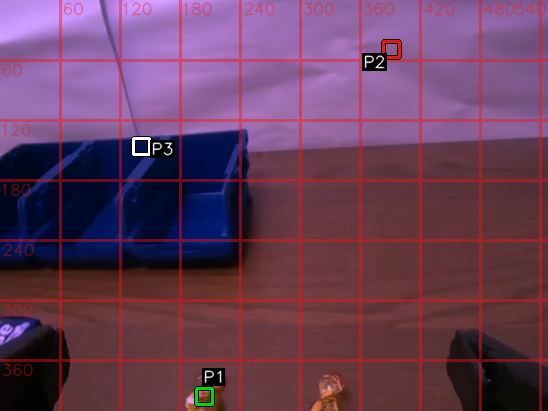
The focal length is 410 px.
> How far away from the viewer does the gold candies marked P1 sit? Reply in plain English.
26.4 centimetres or so.
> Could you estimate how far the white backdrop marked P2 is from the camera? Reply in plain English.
52.5 centimetres from the camera.
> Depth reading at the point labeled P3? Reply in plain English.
49.7 centimetres from the camera.
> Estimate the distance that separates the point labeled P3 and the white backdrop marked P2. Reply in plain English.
33.5 centimetres
